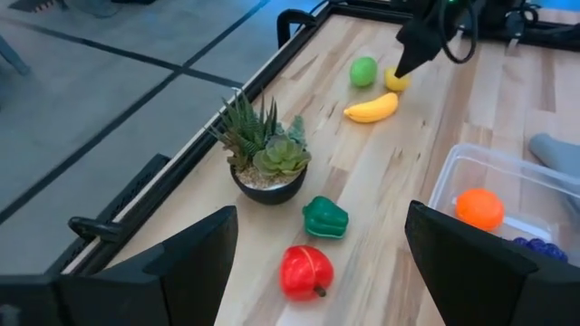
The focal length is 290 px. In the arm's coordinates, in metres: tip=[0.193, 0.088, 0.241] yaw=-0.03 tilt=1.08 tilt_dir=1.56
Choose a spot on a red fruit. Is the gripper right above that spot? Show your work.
Red fruit: pixel (304, 271)
Spot straight below the gripper: below the image
Gap right in the image ≈ -0.006 m
Gap up in the image ≈ 0.062 m
Image right, in the arm's axes = (cos(yaw), sin(yaw)) = (cos(-0.03), sin(-0.03)) = (1.000, -0.030)
Image up, in the arm's axes = (-sin(yaw), cos(yaw)) = (0.030, 1.000)
Move = gap right · image right + gap up · image up = -0.006 · (1.000, -0.030) + 0.062 · (0.030, 1.000) = (-0.004, 0.062) m
Target = tip + move = (0.193, 0.088) + (-0.004, 0.062) = (0.189, 0.150) m
Length of the move = √((-0.004)² + 0.062²) = 0.062 m
Lined up (within 0.02 m)? 0.062 ≥ 0.02, so no
